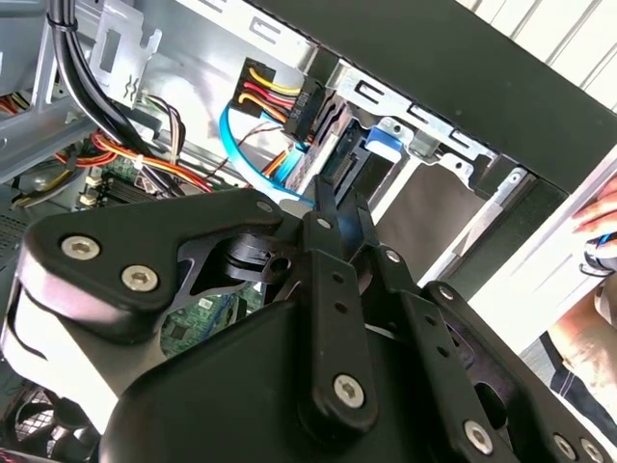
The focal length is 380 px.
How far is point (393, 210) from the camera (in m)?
0.33
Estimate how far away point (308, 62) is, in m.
0.15
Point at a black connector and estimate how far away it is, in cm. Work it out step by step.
Position in the image: (311, 96)
Endpoints: (293, 137), (317, 82)
Size in the image = √((317 − 293)² + (137 − 82)²) = 60 px
Real size ≈ 2.3 cm
Depth = focal length × real size ÷ size in the image = 380 × 2.3 ÷ 60 = 14.6 cm
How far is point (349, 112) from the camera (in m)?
0.19
